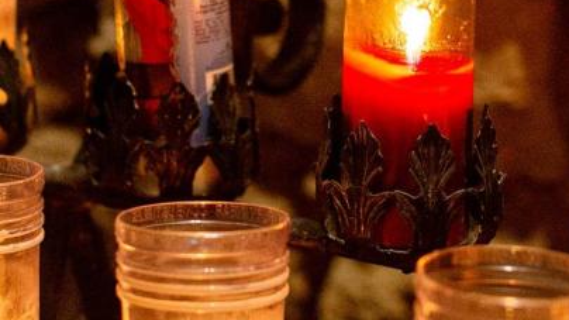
The ornate metal candle holder near (417,207) measures 83 mm across.
The ornate metal candle holder near (417,207) appears at a camera distance of 1050 mm.
